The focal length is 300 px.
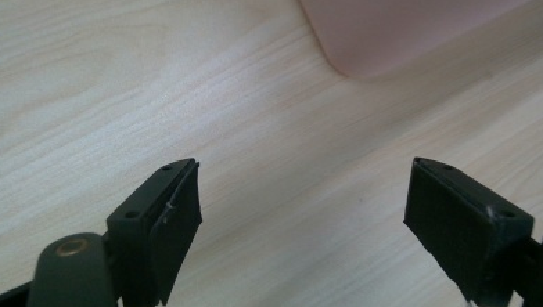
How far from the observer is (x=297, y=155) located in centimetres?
16.4

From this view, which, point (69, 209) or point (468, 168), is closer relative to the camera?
point (69, 209)

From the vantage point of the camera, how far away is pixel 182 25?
0.503 feet

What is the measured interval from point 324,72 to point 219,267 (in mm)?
119

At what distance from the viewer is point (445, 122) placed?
0.603ft

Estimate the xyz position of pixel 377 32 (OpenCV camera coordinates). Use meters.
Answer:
(0.062, -0.071, 0.176)

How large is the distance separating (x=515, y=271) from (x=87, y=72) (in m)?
0.175

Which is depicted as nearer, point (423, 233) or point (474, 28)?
point (423, 233)

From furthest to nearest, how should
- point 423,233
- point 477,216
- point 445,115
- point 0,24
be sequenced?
point 445,115 → point 0,24 → point 423,233 → point 477,216

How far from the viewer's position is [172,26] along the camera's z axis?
6.00 inches

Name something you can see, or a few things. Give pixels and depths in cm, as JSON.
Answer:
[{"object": "pink box", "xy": [396, 33], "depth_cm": 17.9}]

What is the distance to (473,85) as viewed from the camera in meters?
0.189

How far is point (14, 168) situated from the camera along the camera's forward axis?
0.447ft

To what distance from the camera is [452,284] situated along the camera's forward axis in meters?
0.183

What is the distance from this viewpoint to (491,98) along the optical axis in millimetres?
191

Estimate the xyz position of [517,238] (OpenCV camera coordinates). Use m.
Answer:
(0.054, 0.019, 0.065)

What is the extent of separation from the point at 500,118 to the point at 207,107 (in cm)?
18.6

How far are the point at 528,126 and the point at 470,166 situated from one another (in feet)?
0.176
